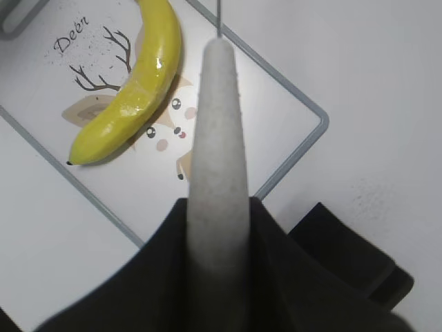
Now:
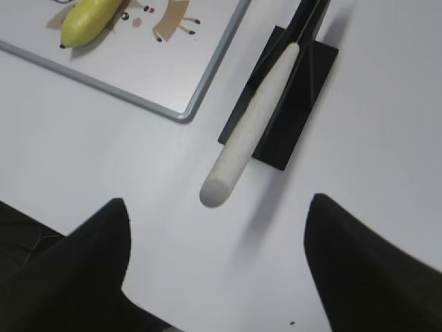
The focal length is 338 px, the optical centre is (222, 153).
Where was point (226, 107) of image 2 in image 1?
hidden
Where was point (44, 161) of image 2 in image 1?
[31, 269]
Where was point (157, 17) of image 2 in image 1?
[185, 147]
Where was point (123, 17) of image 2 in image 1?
[148, 133]
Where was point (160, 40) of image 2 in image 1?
[181, 177]
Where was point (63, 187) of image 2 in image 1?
[43, 303]
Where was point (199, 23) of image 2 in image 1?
hidden
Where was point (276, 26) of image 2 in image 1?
[320, 205]
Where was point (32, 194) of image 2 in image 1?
[14, 298]
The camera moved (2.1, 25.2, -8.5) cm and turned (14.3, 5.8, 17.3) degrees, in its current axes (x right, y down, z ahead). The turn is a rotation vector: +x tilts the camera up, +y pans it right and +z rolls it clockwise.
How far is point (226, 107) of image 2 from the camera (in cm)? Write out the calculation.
Same point in image 1: hidden, so can't triangulate
Depth ≈ 38.2 cm
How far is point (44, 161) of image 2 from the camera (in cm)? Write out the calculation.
Same point in image 1: (31, 269)
Lens distortion: small
Corrected for the turn = (31, 269) rotated by (-14.3, -5.8, -17.3) degrees = (16, 460)
Shift in y = 460 - 161 = 299 px
Pixels from centre = 460 - 153 = 307 px
Depth = (focal length × move down - pixels from centre × move ahead) / shift = (338 × 25.2 - 307 × (-8.5)) / 299 = (8517.6 - (-2609.5)) / 299 = 11127.1 / 299 = 37.2 cm
